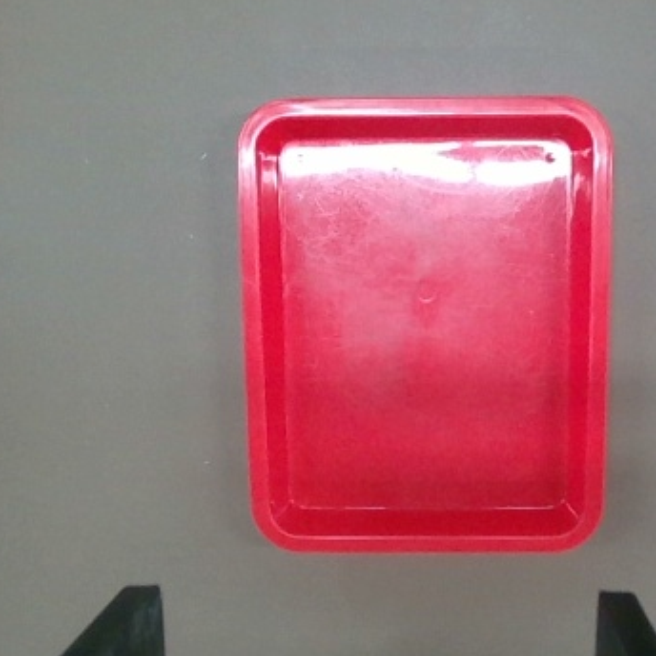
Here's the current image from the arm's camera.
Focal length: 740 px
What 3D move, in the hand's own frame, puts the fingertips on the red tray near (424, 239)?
Right 0.6 cm, then up 8.8 cm, then forward 40.4 cm.
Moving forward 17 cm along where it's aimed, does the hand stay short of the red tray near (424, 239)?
Yes.
